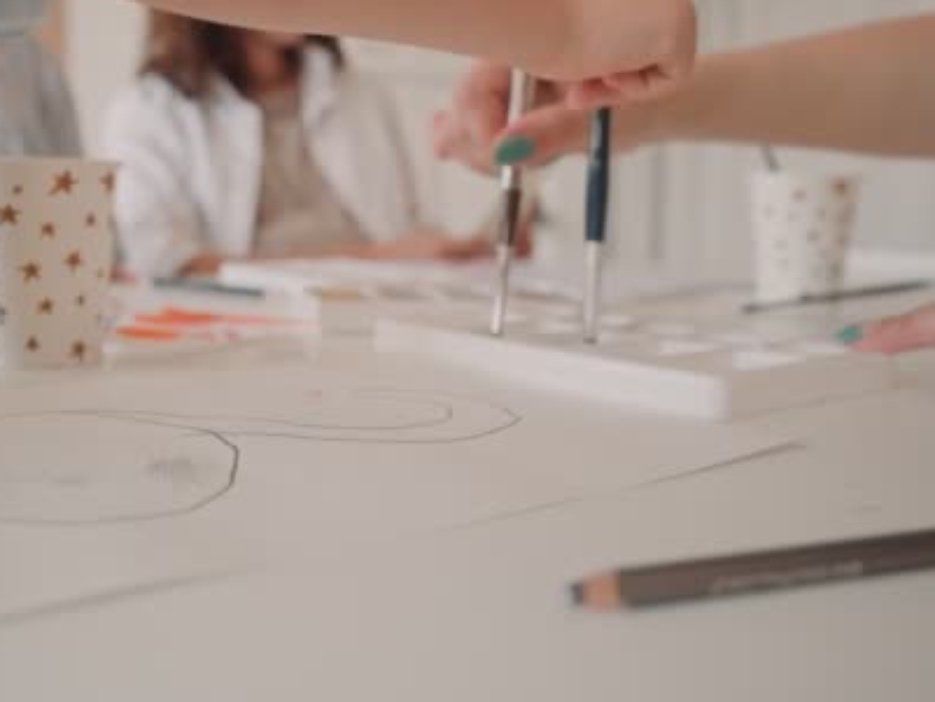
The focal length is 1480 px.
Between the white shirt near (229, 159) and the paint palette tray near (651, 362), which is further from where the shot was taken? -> the white shirt
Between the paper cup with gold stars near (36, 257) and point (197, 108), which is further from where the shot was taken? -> point (197, 108)
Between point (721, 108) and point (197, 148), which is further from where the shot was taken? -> point (197, 148)
